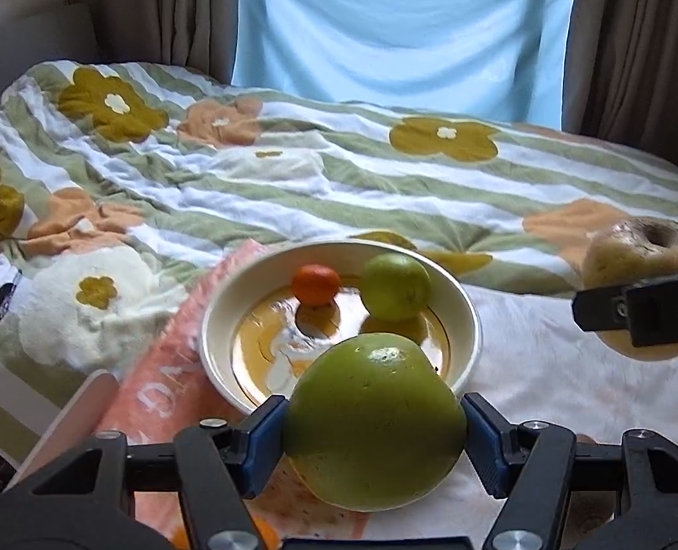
Prompt: Determine the distance from the duck-print plate near (x=231, y=299) to pixel (x=181, y=398). Measure in centimetres.
Response: 8.9cm

Prompt: In terms of distance to the camera, which is greater: the pink printed cloth near (x=159, y=396) or the duck-print plate near (x=231, y=299)?
Response: The duck-print plate

Prompt: What distance is there between pixel (x=22, y=345) and the pink printed cloth near (x=159, y=396)? Measure in centimetres.
Response: 46.8cm

